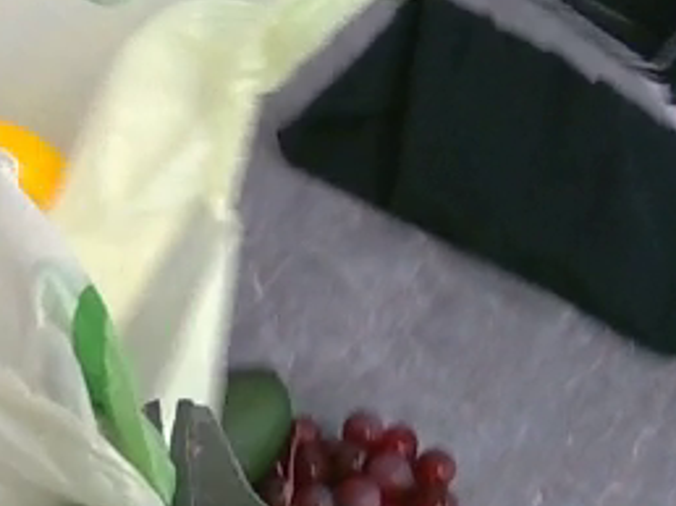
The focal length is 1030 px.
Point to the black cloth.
(522, 190)
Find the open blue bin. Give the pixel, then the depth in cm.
I'd need a view that shows the open blue bin, and this one doesn't.
